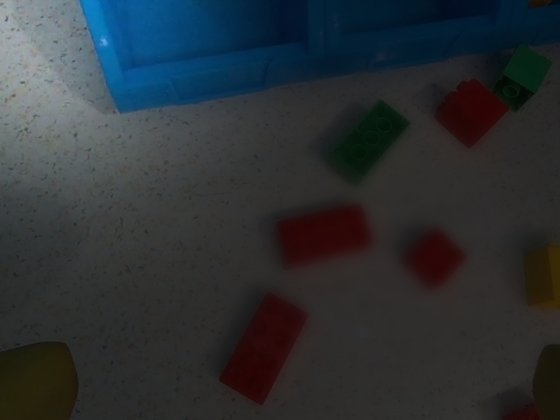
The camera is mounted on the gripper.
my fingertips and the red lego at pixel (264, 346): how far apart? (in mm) About 211 millimetres from the red lego at pixel (264, 346).
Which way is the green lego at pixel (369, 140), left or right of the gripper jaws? Right, as far as I can tell.
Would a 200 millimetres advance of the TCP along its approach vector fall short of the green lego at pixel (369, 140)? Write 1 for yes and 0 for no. 1
